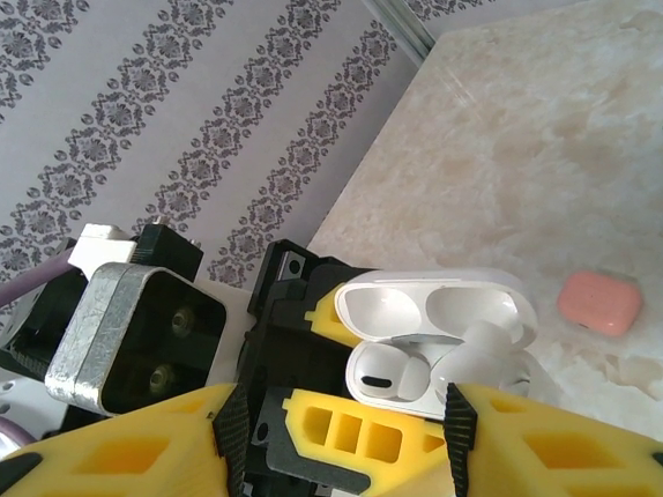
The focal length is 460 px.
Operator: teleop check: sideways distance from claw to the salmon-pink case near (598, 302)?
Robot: Right 20.2 centimetres
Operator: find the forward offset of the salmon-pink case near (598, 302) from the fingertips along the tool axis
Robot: 22.9 centimetres
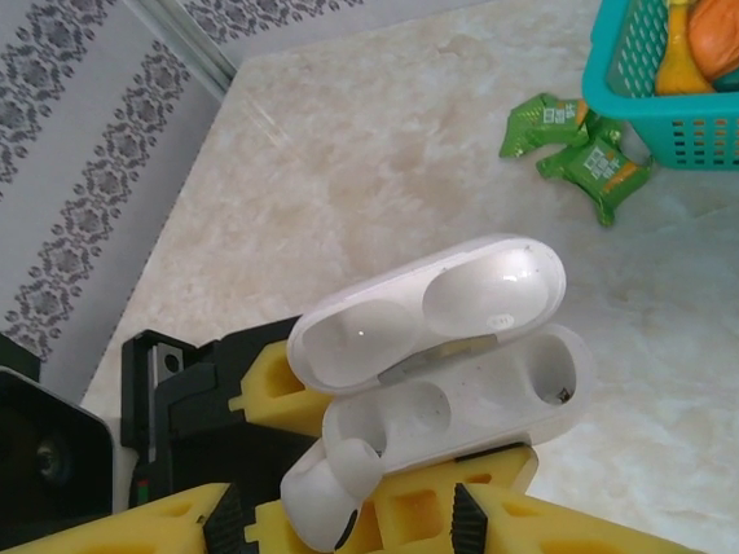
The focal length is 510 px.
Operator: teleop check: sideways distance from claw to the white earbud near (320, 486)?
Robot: Left 0.5 centimetres
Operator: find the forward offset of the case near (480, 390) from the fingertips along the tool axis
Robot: 2.2 centimetres
